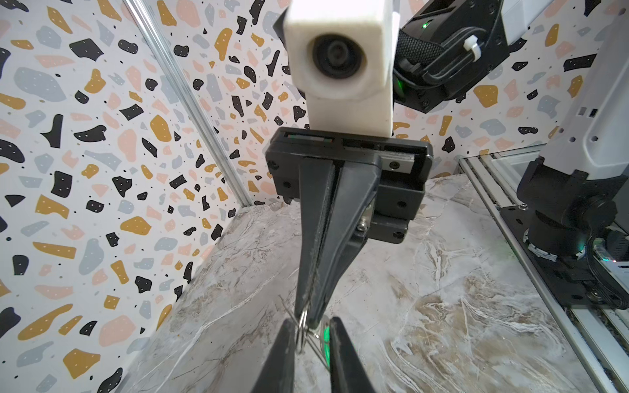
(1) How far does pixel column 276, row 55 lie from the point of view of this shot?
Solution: It's 57.3 cm away.
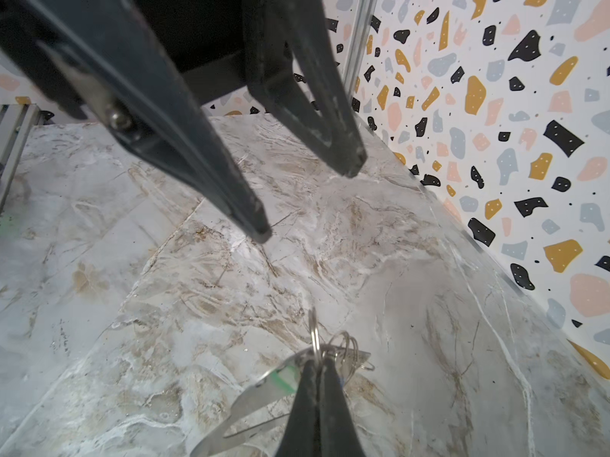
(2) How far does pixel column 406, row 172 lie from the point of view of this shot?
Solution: It's 60.3 cm away.
